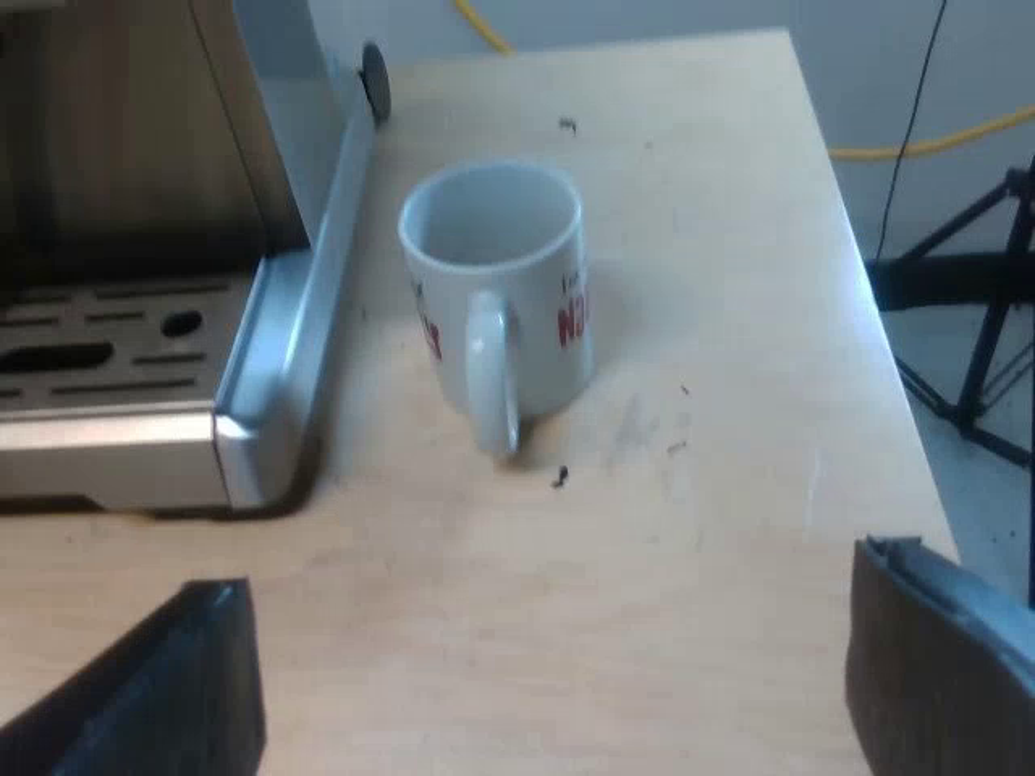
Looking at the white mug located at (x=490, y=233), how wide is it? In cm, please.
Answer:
roughly 7.5 cm
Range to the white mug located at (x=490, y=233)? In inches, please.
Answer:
roughly 18.8 in
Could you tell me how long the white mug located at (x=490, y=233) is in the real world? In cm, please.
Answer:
roughly 12.1 cm
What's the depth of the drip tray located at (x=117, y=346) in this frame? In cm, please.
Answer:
roughly 45.6 cm
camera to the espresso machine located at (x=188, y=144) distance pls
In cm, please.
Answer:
roughly 46.1 cm
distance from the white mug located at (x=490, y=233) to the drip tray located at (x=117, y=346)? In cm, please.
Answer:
roughly 18.0 cm
